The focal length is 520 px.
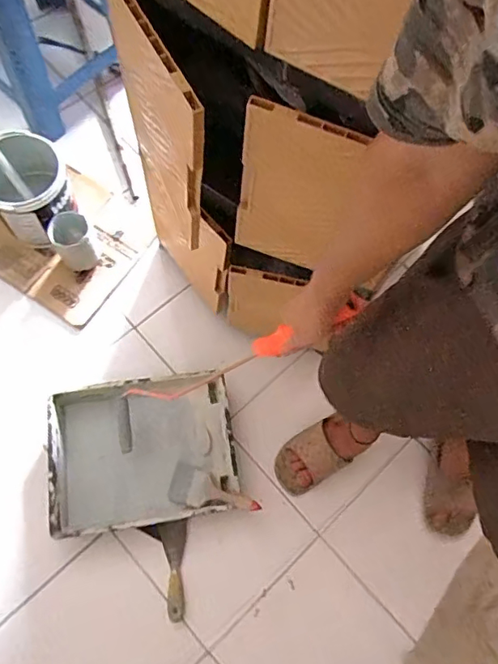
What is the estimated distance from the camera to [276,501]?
3.506ft

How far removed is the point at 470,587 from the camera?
1.008m

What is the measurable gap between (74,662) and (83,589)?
0.395ft

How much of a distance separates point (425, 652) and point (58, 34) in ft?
5.455

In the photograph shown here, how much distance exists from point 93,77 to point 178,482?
98.4 cm

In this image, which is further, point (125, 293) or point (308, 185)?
point (125, 293)

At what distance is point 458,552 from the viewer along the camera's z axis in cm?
103.1

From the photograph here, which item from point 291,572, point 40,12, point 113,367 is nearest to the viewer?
point 291,572

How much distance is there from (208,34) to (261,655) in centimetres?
102.1

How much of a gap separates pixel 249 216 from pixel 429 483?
2.226 ft

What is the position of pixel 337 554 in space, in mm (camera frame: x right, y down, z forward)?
(176, 440, 1043)

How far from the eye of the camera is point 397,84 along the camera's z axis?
0.920 feet

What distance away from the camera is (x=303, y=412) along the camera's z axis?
3.737 feet

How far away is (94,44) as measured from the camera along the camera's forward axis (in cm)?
137.5

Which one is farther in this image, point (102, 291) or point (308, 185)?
point (102, 291)

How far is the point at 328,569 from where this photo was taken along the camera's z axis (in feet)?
3.388

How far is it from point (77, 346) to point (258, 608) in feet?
2.109

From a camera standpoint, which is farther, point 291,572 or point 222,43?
point 291,572

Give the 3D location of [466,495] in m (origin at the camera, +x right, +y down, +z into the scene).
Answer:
(0.440, 0.330, 1.051)

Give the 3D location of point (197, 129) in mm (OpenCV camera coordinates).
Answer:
(-56, -224, 577)

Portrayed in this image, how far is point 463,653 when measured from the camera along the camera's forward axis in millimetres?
964

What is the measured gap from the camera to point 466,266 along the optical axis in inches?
17.23

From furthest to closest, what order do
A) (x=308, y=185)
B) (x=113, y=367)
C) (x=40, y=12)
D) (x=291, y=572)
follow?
(x=40, y=12)
(x=113, y=367)
(x=291, y=572)
(x=308, y=185)
